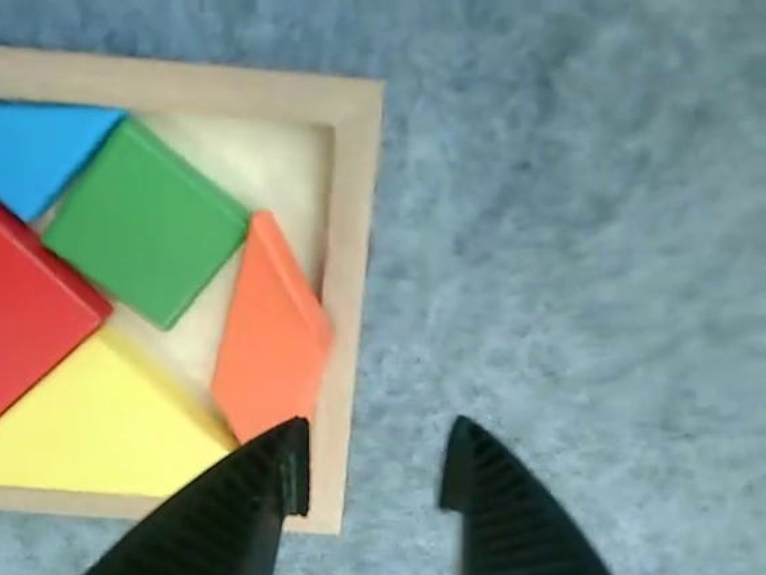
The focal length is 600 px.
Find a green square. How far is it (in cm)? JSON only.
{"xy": [145, 222], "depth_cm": 13.5}
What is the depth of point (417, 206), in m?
0.143
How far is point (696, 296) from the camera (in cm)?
15.0
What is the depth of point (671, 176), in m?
0.139
